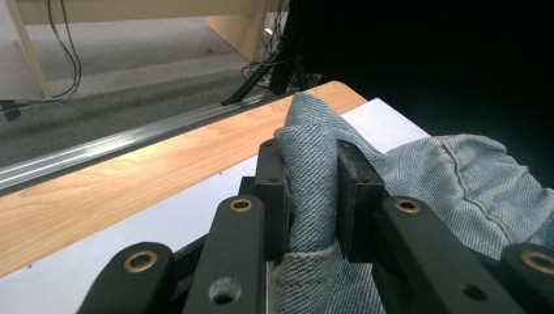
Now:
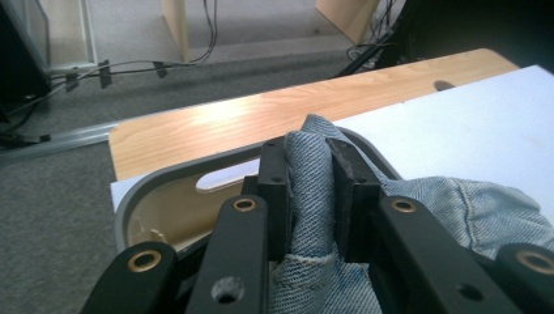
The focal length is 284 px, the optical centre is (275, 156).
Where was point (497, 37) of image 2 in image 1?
[366, 55]
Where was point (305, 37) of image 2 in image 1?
[196, 58]
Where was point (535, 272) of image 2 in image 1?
on the gripper
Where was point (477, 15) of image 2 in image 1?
[348, 35]
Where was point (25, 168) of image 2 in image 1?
out of view
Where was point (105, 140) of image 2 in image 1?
out of view
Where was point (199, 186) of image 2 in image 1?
out of view
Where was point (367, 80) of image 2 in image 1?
[191, 142]
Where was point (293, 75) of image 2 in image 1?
[183, 101]
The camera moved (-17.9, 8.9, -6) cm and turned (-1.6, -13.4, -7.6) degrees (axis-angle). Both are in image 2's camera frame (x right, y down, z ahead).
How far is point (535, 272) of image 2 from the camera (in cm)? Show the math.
Same point in image 1: it moves with the camera, so can't triangulate
Estimated depth: about 5.4 cm
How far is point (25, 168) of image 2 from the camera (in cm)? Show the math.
Same point in image 1: out of view, so can't triangulate
Estimated depth: about 100.4 cm
